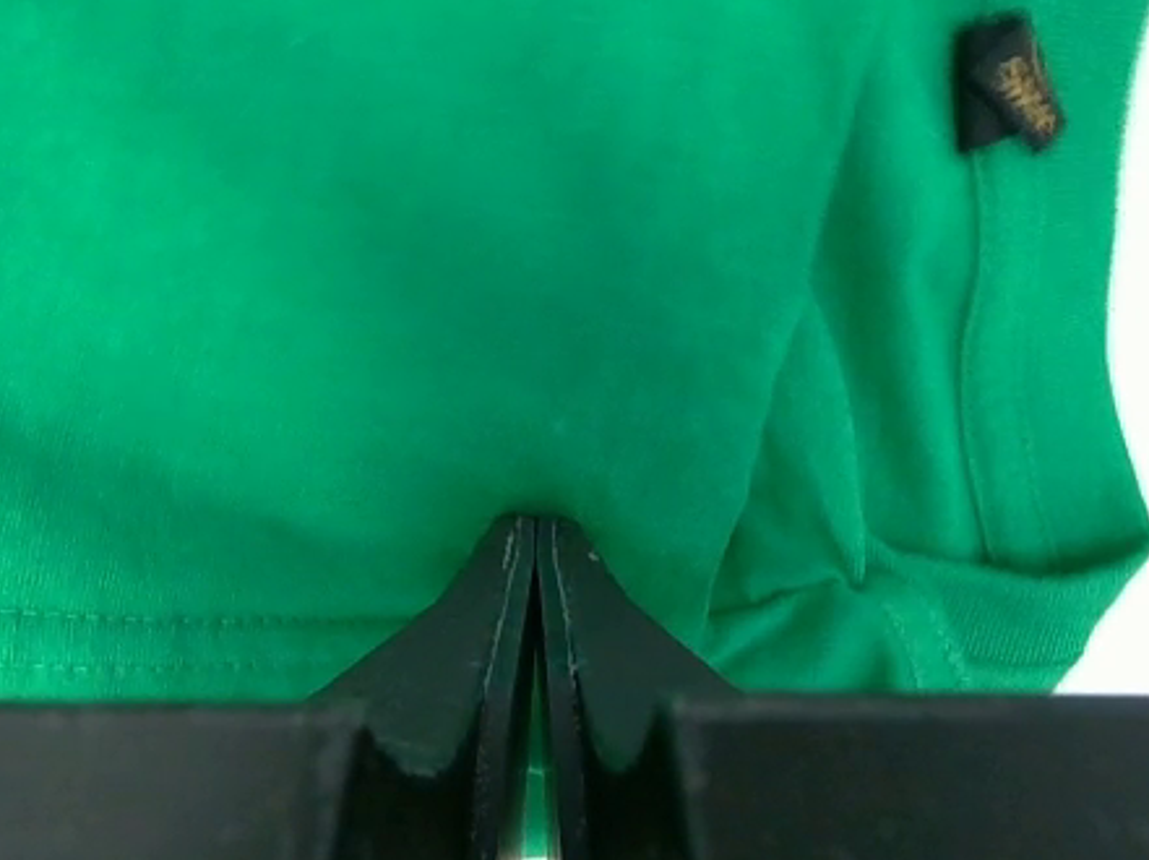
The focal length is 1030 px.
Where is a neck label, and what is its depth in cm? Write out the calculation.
Position in the image: (1004, 82)
Endpoints: (1003, 14), (1007, 139)
Apparent size = √((1007 - 1003)² + (139 - 14)²) = 125 px
Actual size ≈ 1.6 cm
Distance from the camera = focal length · actual size / apparent size = 1030 · 1.6 / 125 = 13.2 cm
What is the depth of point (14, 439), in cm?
12.9
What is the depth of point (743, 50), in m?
0.13
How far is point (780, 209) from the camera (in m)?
0.14
